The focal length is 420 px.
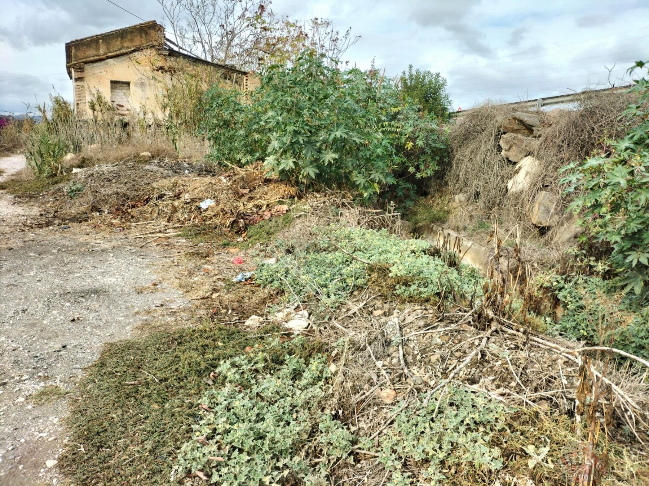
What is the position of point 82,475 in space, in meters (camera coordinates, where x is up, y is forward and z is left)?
(-1.09, 1.98, 1.14)

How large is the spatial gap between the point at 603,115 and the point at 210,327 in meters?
5.88

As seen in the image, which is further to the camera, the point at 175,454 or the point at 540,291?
the point at 540,291

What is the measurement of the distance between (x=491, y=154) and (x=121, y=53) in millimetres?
12703

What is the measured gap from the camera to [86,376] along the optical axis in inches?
105

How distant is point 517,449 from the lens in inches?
79.1

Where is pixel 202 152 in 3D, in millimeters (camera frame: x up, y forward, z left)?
(2027, 9406, 2736)

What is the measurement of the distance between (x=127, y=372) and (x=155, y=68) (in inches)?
542

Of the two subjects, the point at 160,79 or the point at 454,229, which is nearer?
the point at 454,229

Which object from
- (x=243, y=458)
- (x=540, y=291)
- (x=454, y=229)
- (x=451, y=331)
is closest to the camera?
(x=243, y=458)

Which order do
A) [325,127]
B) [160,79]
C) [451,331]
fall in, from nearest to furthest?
[451,331], [325,127], [160,79]

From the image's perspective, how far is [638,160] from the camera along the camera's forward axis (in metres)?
3.62

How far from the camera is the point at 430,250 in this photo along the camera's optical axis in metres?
4.30

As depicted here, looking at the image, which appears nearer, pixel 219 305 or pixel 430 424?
pixel 430 424

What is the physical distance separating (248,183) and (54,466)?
4743 mm

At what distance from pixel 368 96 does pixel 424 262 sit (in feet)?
13.4

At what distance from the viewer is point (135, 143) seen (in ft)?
32.6

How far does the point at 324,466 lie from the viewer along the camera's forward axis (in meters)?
2.06

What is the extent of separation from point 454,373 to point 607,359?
29.6 inches

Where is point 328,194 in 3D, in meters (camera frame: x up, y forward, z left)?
(0.64, 5.55, -0.05)

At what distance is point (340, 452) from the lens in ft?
6.90

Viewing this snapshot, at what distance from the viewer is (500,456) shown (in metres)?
1.98

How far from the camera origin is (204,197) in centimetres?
645
